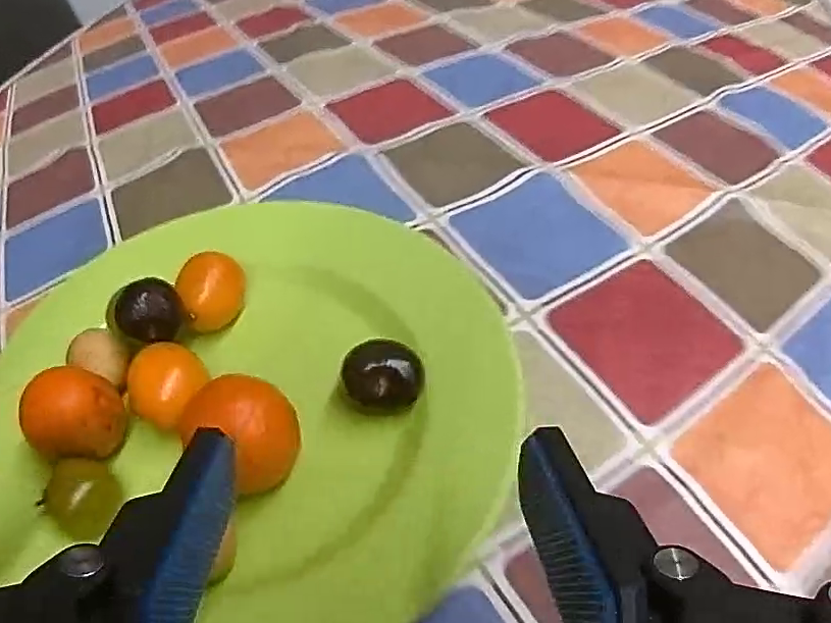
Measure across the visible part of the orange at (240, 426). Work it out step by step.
Actual size ≈ 4.1 cm
Endpoints: (199, 390), (290, 470)
Size in pixels = √((290 − 199)² + (470 − 390)²) = 121 px
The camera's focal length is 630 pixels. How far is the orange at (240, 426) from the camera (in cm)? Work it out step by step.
Depth = focal length × actual size ÷ size in pixels = 630 × 4.1 ÷ 121 = 21.3 cm
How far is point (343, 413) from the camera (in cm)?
22.9
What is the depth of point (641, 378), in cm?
23.0
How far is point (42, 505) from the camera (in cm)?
19.8
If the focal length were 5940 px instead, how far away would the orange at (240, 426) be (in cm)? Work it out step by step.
Depth = focal length × actual size ÷ size in pixels = 5940 × 4.1 ÷ 121 = 201.3 cm
